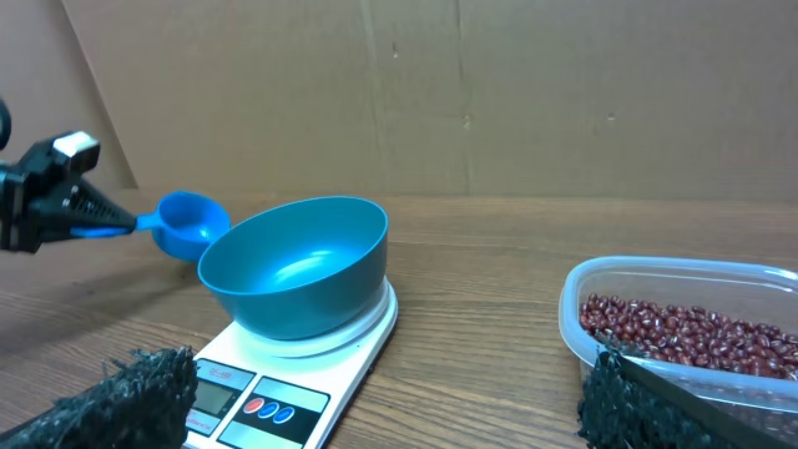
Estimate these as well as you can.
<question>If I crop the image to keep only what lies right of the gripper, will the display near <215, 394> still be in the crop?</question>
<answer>No.</answer>
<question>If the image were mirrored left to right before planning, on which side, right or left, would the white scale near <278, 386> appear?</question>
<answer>Right.</answer>
